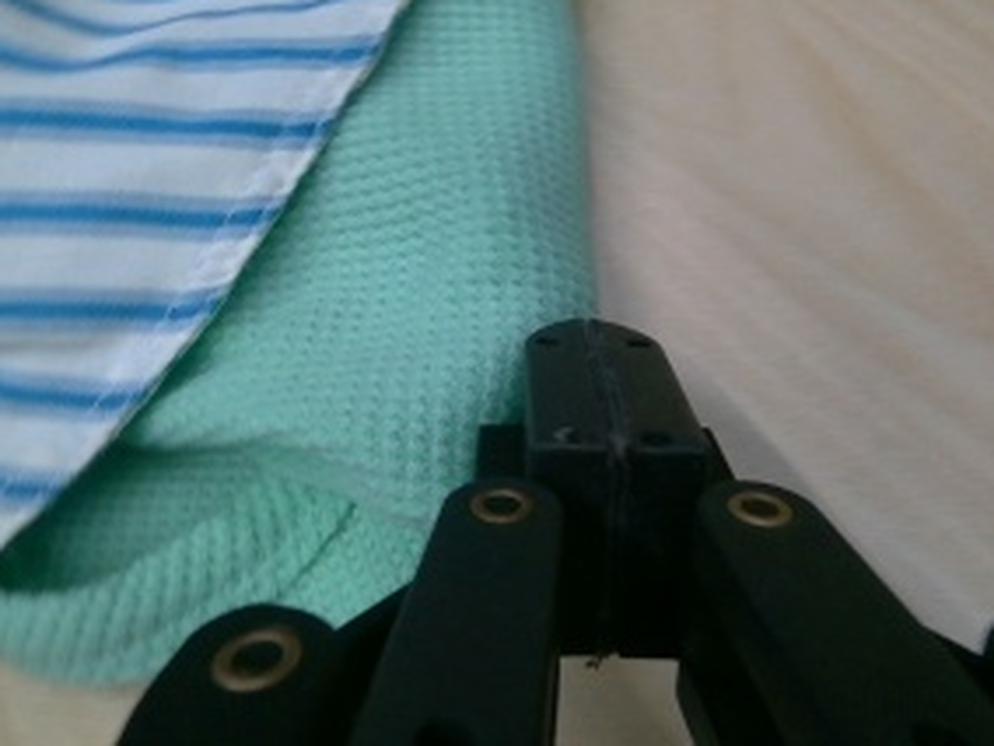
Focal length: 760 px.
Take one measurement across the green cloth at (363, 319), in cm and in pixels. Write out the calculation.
True span ≈ 11.4 cm
Edge pixels: (38, 672), (577, 88)
Span in pixels = √((577 − 38)² + (672 − 88)²) = 795 px
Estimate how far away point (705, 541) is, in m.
0.065
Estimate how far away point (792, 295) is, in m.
0.123
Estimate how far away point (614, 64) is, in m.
0.148
